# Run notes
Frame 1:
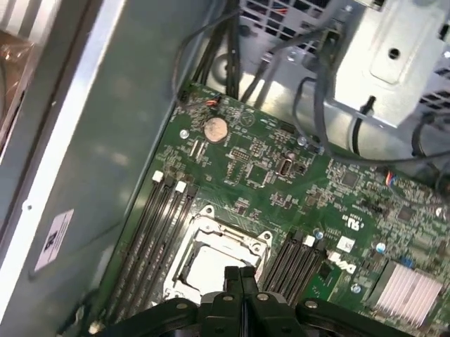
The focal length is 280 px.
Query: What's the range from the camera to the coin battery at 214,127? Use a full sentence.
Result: The coin battery at 214,127 has a depth from the camera of 9.2 in.
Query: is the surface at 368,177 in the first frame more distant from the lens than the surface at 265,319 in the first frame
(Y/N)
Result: Y
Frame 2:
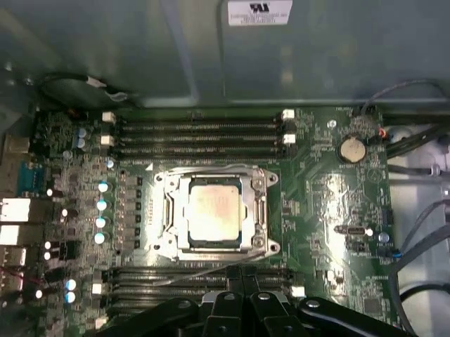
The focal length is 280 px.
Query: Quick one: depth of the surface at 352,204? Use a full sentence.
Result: In this image, the depth of the surface at 352,204 is roughly 8.9 in.
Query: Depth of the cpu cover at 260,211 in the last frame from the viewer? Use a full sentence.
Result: Along the camera's viewing axis, the cpu cover at 260,211 in the last frame is 8.7 in out.
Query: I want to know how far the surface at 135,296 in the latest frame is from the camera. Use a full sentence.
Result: From where the picture was taken, the surface at 135,296 in the latest frame is about 8.5 in away.
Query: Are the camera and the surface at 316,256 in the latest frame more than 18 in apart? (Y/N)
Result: N
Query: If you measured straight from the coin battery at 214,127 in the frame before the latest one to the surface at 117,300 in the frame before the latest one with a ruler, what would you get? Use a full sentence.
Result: Measured in 3D, the distance from the coin battery at 214,127 in the frame before the latest one to the surface at 117,300 in the frame before the latest one is 7.1 in.
